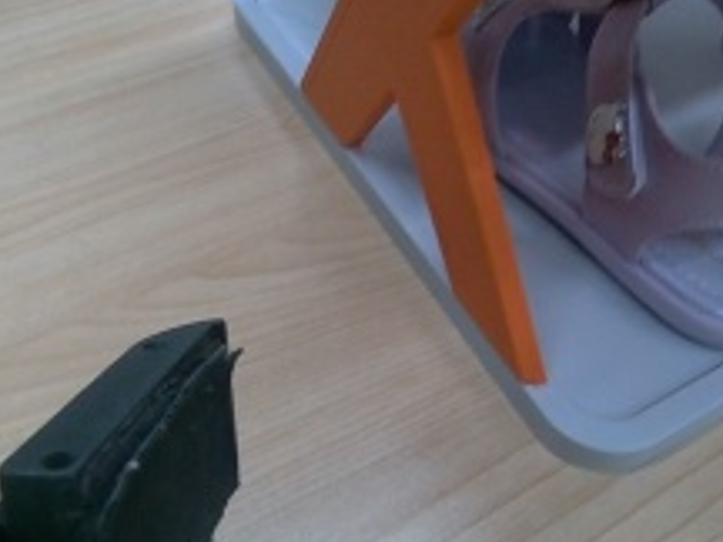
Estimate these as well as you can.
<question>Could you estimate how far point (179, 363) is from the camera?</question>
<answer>8.4 centimetres</answer>
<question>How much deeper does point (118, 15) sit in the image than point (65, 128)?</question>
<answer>5.0 centimetres</answer>
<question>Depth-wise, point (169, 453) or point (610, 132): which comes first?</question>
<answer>Point (169, 453)</answer>
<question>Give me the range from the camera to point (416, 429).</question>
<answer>19.7 centimetres</answer>
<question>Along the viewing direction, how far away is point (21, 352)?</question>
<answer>21.8 centimetres</answer>
